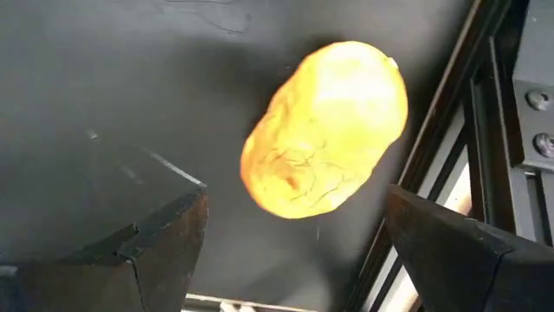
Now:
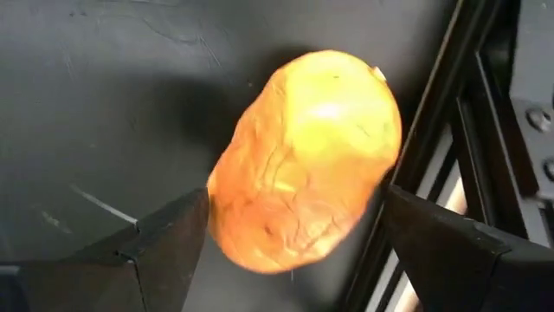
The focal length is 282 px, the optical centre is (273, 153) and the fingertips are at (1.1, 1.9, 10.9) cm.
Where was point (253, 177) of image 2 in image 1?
[282, 139]
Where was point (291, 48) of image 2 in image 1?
[321, 37]
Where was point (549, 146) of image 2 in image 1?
[543, 123]
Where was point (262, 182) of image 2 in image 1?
[288, 143]
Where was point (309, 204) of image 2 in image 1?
[324, 164]
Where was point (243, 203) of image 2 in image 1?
[273, 158]
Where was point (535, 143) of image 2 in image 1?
[529, 120]
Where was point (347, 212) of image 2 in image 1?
[355, 174]
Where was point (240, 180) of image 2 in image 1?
[272, 140]
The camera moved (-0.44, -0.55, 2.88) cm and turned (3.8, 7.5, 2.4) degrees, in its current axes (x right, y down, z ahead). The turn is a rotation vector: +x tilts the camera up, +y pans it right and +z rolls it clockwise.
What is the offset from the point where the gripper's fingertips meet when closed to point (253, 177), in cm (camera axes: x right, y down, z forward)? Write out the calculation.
Same point in image 1: (282, 139)
Lens distortion: small
Without the rotation = (282, 139) rotated by (-3.8, -7.5, -2.4) degrees = (245, 158)
Disparity in y = 158 - 177 = -19 px
Pixels from centre = 158 - 153 = 5 px
Depth = (focal length × move down - pixels from centre × move ahead) / disparity = (282 × (-0.55) - 5 × 2.88) / (-19) = (-155.1 - 14.4) / (-19) = -169.5 / (-19) = 8.9 cm
Right of the camera = (x - centre x) × depth / focal length = (253 - 273) × 8.9 / 282 = -0.6 cm
Down from the camera = (y - centre y) × depth / focal length = (177 - 153) × 8.9 / 282 = 0.8 cm
Offset = (right, down, depth) - fingertips = (-0.6, 0.8, 8.9) - (1.1, 1.9, 10.9) = (-1.7, -1.1, -2.0) cm
If I closed now, would that point be between the fingertips? maybe
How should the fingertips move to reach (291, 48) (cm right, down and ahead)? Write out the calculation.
Same point in image 1: (321, 37)
Lens distortion: small
Without the rotation = (321, 37) rotated by (-3.8, -7.5, -2.4) degrees = (279, 59)
Disparity in x = 279 - 291 = -12 px
Pixels from centre = 279 - 273 = 6 px
Depth = (focal length × move right - pixels from centre × move ahead) / disparity = (282 × (-0.44) - 6 × 2.88) / (-12) = (-124.08 - 17.28) / (-12) = -141.36 / (-12) = 11.8 cm
Right of the camera = (x - centre x) × depth / focal length = (291 - 273) × 11.8 / 282 = 0.8 cm
Down from the camera = (y - centre y) × depth / focal length = (48 - 153) × 11.8 / 282 = -4.4 cm
Offset = (right, down, depth) - fingertips = (0.8, -4.4, 11.8) - (1.1, 1.9, 10.9) = (-0.3, -6.3, 0.9) cm
If I closed now, would that point be between the fingertips? no
